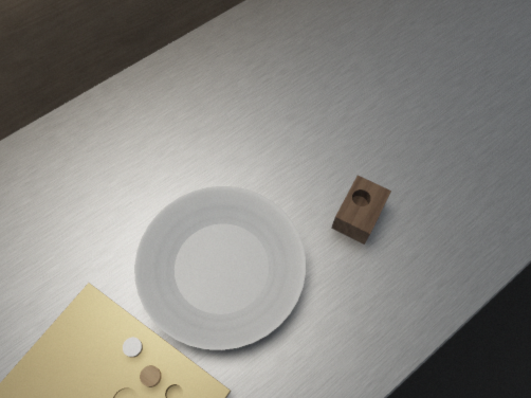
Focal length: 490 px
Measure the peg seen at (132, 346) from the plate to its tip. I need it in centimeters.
0.7cm
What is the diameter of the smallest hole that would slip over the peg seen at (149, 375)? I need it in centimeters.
2.1cm
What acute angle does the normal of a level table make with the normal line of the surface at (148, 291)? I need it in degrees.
27 degrees
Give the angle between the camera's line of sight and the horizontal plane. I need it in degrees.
64 degrees
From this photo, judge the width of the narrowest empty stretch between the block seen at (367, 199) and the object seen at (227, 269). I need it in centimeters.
4.4cm
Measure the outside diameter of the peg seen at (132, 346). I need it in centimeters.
2.0cm
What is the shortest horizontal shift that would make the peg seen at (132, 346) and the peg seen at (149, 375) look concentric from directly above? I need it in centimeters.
3.6cm
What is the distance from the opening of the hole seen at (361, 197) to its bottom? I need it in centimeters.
1.7cm
